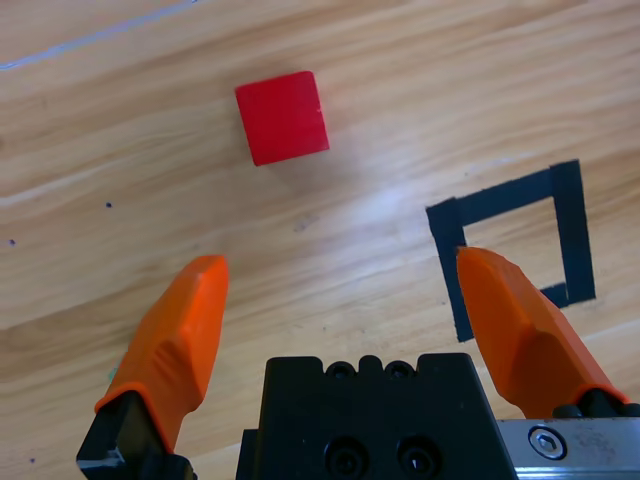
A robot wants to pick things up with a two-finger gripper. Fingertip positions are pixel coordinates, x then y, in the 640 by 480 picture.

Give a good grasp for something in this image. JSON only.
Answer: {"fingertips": [[231, 133], [337, 108]]}

